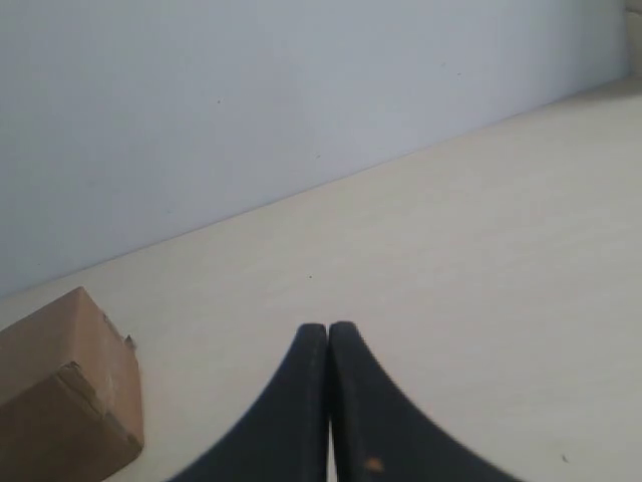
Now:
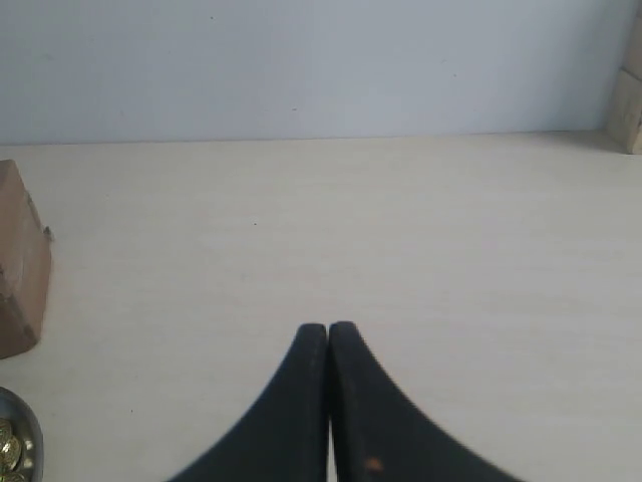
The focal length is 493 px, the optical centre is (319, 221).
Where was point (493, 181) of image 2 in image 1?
[530, 163]
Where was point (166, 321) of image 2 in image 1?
[250, 396]
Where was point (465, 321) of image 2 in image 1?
[540, 316]
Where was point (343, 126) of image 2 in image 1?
[368, 156]
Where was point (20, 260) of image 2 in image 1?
[108, 376]
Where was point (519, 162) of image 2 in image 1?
[552, 135]
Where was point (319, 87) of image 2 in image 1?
[334, 129]
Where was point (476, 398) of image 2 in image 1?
[573, 393]
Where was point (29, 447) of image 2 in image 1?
out of view
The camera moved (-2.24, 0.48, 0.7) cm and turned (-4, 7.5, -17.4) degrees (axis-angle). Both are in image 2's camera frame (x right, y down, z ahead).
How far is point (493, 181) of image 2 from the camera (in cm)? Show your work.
Same point in image 1: (530, 163)
Lens distortion: small
Without the rotation = (530, 163) rotated by (4, -7.5, 17.4) degrees = (471, 186)
Parallax in x = 471 − 493 = -22 px
Pixels from centre = 471 − 319 = 152 px
Depth = (focal length × move right − pixels from centre × move ahead) / parallax = (493 × (-2.24) − 152 × 0.7) / (-22) = (-1104.32 − 106.4) / (-22) = -1210.72 / (-22) = 55.0 cm
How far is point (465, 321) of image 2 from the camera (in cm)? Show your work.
Same point in image 1: (540, 316)
Lens distortion: small
Without the rotation = (540, 316) rotated by (4, -7.5, 17.4) degrees = (434, 326)
Parallax in x = 434 − 465 = -31 px
Pixels from centre = 434 − 319 = 115 px
Depth = (focal length × move right − pixels from centre × move ahead) / parallax = (493 × (-2.24) − 115 × 0.7) / (-31) = (-1104.32 − 80.5) / (-31) = -1184.82 / (-31) = 38.2 cm
